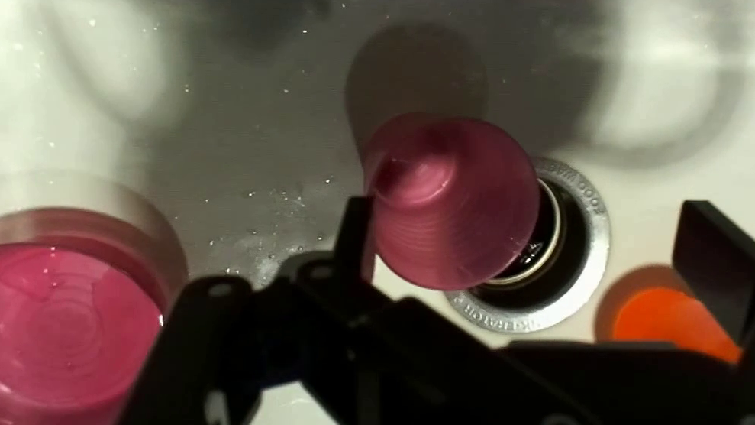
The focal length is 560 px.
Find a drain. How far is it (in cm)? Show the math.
Location: (547, 283)
Opposite edges: (495, 330), (591, 184)
Size in the image = √((591 - 495)² + (330 - 184)²) = 175 px
True size ≈ 10.6 cm
Distance = focal length × true size / size in the image = 560 × 10.6 / 175 = 33.9 cm
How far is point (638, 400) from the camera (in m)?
0.08
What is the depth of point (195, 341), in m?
0.09
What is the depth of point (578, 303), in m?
0.35
